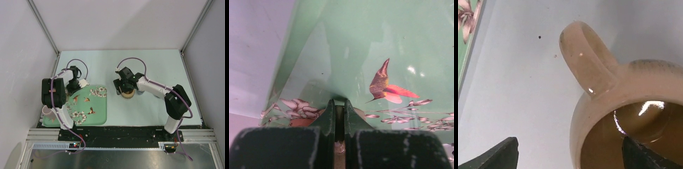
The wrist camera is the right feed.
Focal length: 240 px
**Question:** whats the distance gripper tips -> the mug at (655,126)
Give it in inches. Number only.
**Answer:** 3.6

